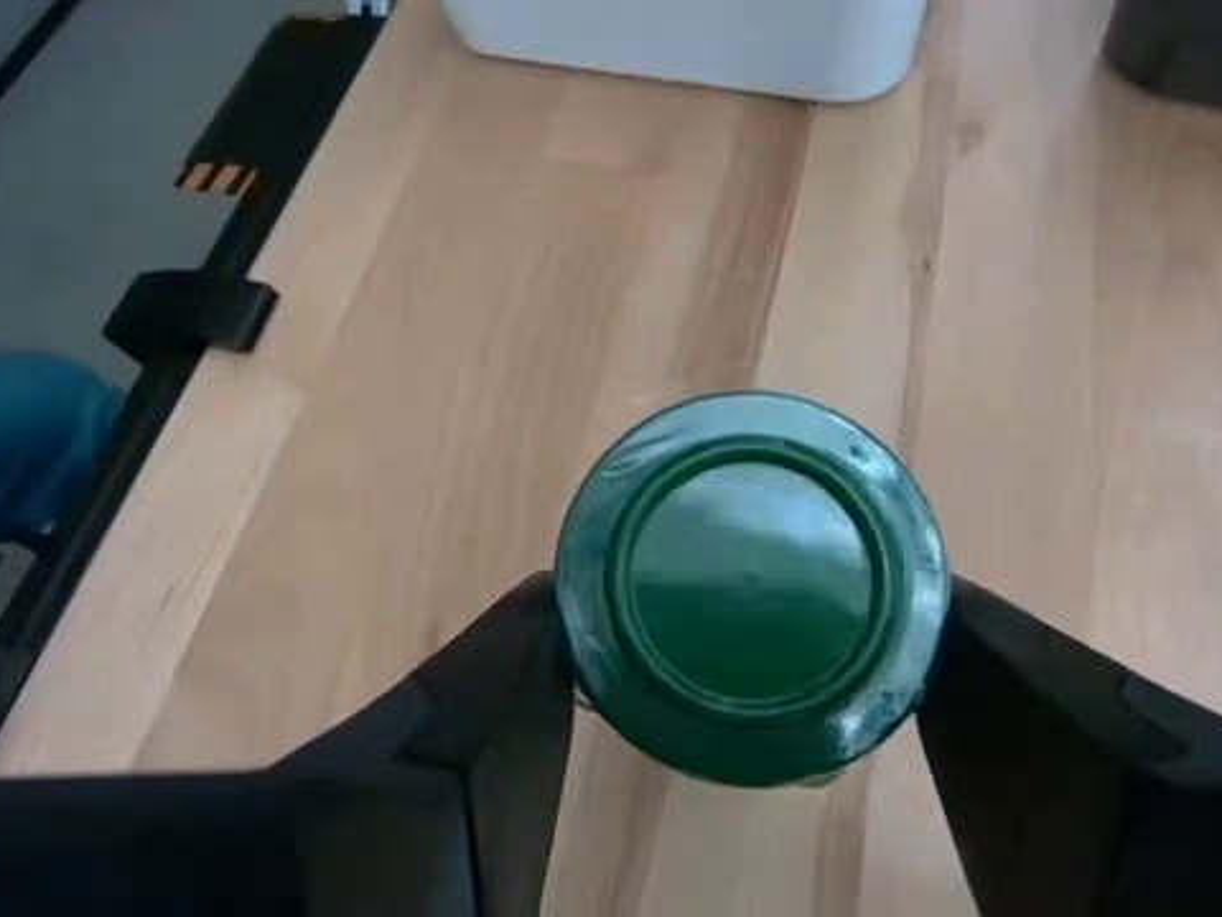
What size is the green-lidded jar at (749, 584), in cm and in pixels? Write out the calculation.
Real span ≈ 4.1 cm
Edge pixels: (691, 772), (807, 400)
Span in the image = √((807 - 691)² + (772 - 400)²) = 390 px
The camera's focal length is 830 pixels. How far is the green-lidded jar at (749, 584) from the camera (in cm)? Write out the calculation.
Depth = focal length × real span / span in the image = 830 × 4.1 / 390 = 8.7 cm
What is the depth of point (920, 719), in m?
0.10
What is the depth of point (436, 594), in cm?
22.7
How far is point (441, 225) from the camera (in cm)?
28.8
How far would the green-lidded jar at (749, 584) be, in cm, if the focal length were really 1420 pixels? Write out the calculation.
Depth = focal length × real span / span in the image = 1420 × 4.1 / 390 = 14.9 cm
